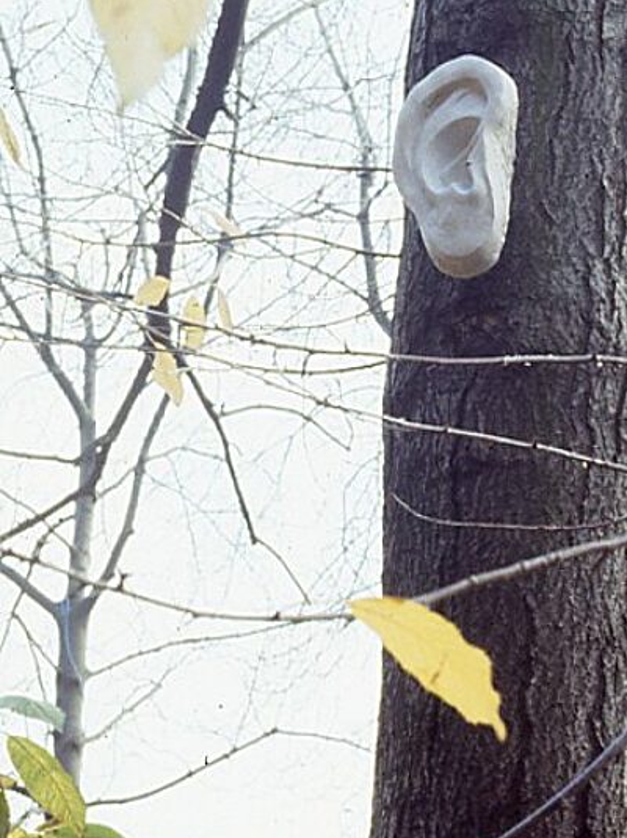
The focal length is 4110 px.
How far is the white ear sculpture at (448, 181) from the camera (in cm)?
386.3
